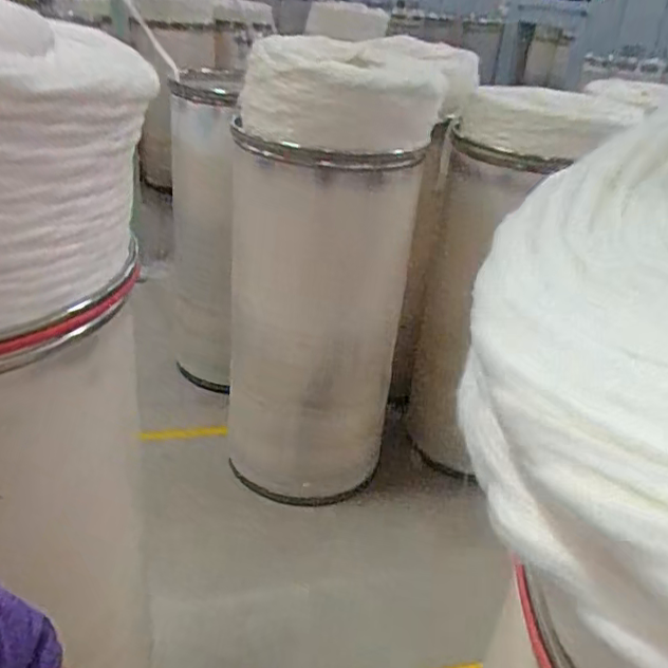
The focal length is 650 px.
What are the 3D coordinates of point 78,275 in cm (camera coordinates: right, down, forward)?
(-26.8, -6.2, 68.5)

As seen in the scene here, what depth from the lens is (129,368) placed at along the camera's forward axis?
90.9 centimetres

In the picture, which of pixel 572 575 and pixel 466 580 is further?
pixel 466 580

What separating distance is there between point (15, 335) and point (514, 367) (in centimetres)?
54.7

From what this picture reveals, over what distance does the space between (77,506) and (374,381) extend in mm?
926

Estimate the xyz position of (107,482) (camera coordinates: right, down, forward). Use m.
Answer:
(-0.346, 0.227, 0.991)

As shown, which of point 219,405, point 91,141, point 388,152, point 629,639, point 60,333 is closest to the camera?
point 629,639

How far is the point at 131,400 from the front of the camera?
0.933 metres

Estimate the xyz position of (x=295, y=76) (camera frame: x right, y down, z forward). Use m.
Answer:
(-0.082, -0.548, 1.389)

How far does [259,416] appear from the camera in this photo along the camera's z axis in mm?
1972

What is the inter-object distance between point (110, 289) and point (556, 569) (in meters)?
0.651

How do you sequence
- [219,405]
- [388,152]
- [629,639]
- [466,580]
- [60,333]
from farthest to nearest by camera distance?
[219,405] → [466,580] → [388,152] → [60,333] → [629,639]

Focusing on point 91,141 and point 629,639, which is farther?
point 91,141

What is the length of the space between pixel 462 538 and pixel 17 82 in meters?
1.773

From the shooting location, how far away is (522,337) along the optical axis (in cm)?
29.3

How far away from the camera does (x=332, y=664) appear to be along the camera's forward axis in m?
1.635

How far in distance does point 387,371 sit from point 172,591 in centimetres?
77.2

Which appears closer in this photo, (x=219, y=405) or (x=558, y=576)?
(x=558, y=576)

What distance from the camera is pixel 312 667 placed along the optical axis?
62.97 inches

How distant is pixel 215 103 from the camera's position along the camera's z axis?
6.101ft

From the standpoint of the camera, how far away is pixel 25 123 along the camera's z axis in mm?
571

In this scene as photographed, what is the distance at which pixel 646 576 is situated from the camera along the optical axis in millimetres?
194

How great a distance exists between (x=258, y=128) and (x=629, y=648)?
1.509 meters
